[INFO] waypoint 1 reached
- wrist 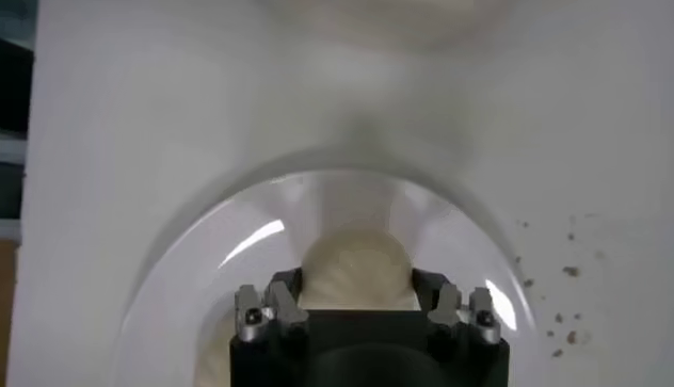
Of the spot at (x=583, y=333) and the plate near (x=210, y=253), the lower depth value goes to the plate near (x=210, y=253).
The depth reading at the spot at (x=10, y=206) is 735 millimeters.
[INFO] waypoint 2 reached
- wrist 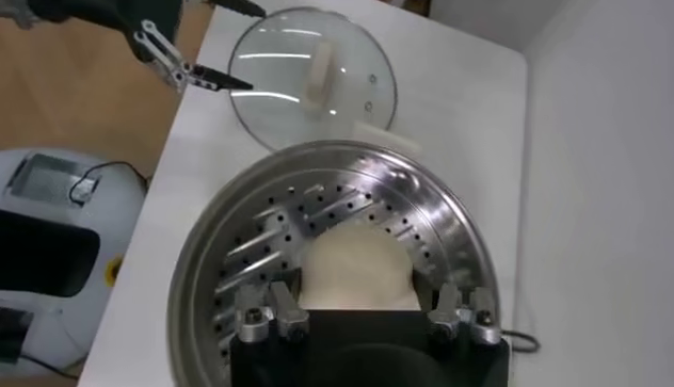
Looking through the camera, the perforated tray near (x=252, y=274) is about 349 millimeters away.
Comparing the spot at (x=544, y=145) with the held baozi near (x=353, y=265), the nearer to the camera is the held baozi near (x=353, y=265).
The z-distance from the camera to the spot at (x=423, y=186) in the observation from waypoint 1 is 289 millimeters.
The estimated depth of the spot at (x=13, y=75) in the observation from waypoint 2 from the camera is 1203 millimeters.
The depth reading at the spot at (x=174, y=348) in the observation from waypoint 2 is 268 millimeters.
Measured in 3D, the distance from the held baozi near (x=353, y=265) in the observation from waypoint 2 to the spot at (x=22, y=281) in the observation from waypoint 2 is 915 millimeters.
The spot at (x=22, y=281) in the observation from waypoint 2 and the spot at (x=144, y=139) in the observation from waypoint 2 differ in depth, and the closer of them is the spot at (x=22, y=281) in the observation from waypoint 2.
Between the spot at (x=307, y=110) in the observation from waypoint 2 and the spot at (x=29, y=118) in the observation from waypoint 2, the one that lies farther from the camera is the spot at (x=29, y=118) in the observation from waypoint 2.
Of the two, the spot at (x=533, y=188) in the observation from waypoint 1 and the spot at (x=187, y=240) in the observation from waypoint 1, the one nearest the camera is the spot at (x=187, y=240) in the observation from waypoint 1.
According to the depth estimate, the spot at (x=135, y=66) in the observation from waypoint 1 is 276 millimeters from the camera.
